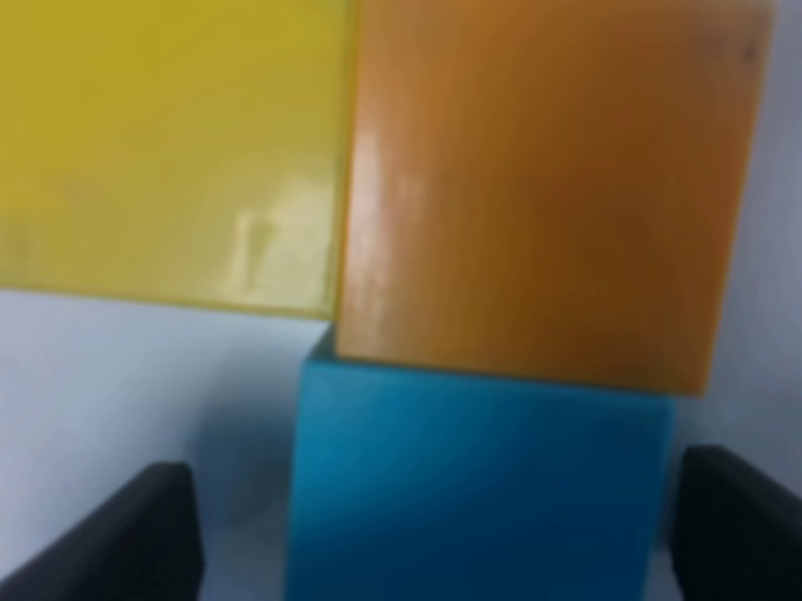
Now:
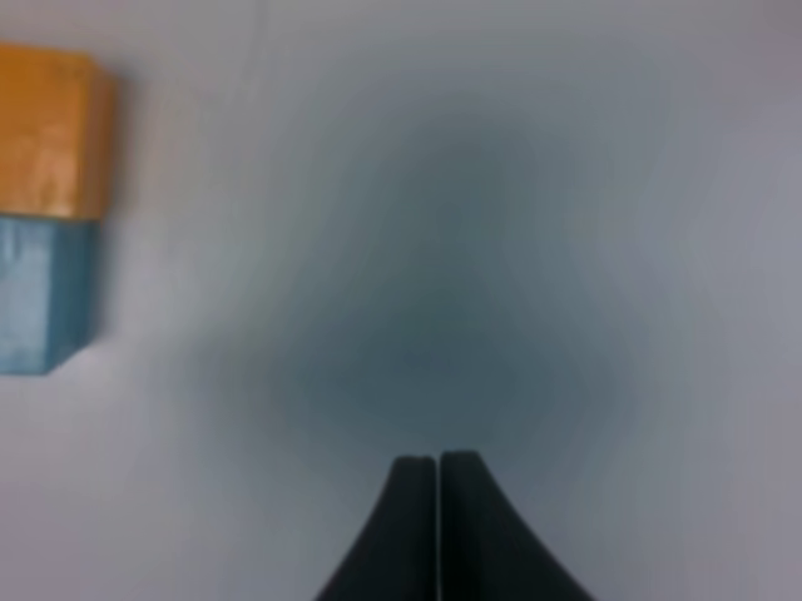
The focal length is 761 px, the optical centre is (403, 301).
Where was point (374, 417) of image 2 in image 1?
out of view
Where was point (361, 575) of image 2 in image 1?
on the gripper
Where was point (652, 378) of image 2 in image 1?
out of view
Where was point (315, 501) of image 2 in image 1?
out of view
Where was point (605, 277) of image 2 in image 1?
out of view
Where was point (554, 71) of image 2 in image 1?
out of view
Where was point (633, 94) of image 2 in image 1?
out of view
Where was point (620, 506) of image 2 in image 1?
out of view
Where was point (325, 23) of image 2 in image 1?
out of view
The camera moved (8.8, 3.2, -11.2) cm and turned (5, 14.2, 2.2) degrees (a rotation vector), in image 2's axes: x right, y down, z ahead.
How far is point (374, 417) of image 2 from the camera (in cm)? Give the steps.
In image 1: out of view, so can't triangulate
Depth by eye ≈ 24.3 cm
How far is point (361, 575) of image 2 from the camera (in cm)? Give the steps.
In image 1: it moves with the camera, so can't triangulate
Depth by eye ≈ 8.3 cm
